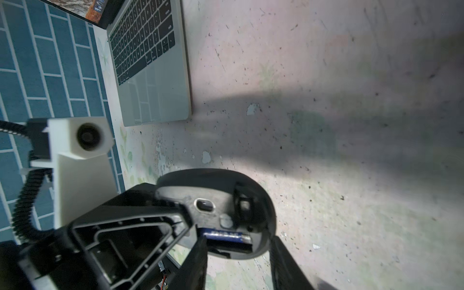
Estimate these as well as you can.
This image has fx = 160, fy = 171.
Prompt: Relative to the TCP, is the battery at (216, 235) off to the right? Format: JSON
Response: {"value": false}

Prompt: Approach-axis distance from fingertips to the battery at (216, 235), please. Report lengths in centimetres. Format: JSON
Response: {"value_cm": 0.8}

